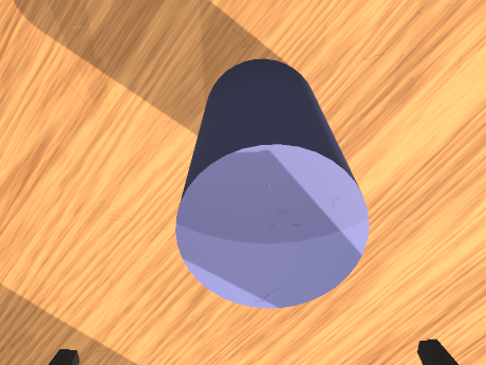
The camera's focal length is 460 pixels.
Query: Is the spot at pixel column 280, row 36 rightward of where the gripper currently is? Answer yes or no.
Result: yes
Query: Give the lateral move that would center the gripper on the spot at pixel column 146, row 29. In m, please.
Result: 0.030 m left.
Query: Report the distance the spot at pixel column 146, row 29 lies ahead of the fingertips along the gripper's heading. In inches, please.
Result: About 2.5 in along the axis.
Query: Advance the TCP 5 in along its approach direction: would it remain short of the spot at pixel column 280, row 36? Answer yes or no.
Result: no
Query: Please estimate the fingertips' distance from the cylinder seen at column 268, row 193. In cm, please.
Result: The fingertips are 5.2 cm from the cylinder seen at column 268, row 193.
